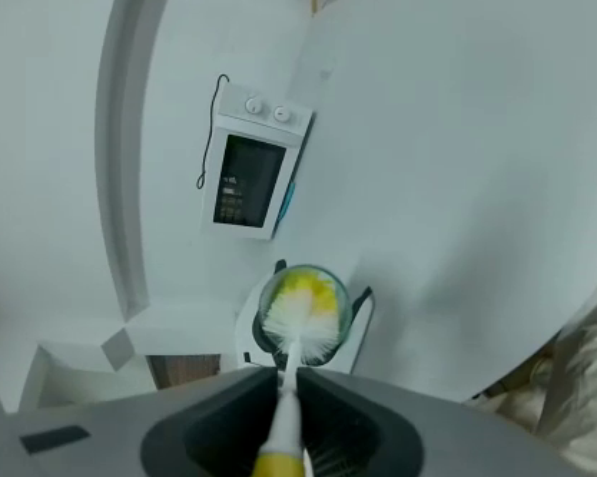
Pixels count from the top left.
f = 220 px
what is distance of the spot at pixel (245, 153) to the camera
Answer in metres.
0.549 metres

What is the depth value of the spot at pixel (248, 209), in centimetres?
64.6 centimetres

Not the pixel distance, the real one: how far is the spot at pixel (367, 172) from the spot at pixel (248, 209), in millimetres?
385 millimetres

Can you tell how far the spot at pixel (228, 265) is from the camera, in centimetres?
129.0 centimetres

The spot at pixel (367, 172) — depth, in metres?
0.375 metres

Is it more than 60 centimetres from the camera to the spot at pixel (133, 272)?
Yes

